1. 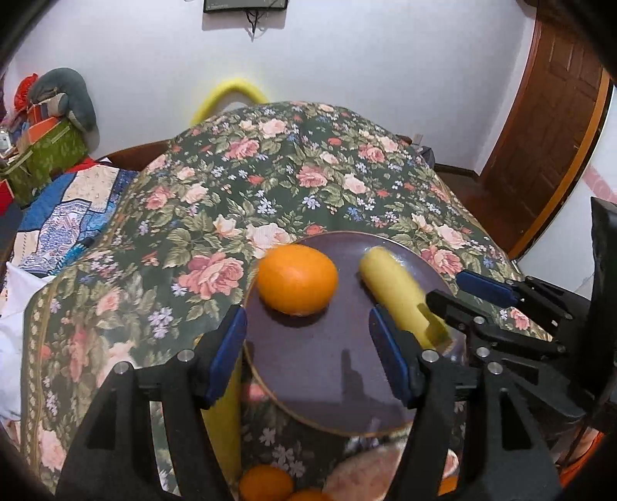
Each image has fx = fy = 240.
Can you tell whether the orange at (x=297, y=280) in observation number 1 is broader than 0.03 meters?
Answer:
yes
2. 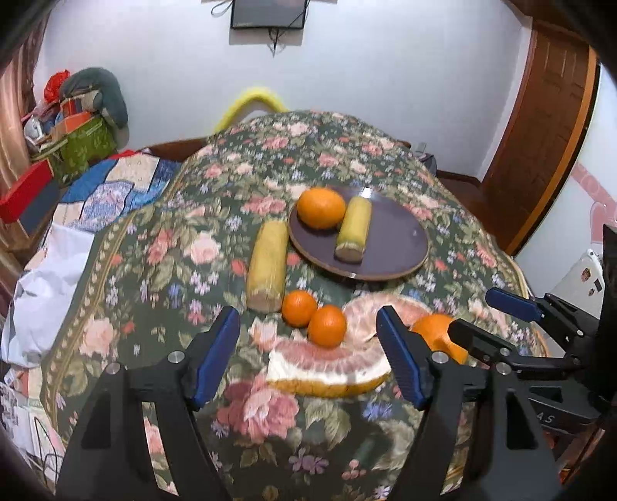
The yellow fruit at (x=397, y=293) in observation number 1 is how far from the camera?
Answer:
0.179 meters
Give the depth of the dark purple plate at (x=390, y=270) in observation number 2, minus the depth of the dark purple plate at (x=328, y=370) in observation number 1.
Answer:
0.104 meters
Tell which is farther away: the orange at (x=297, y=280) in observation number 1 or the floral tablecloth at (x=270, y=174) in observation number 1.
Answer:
the floral tablecloth
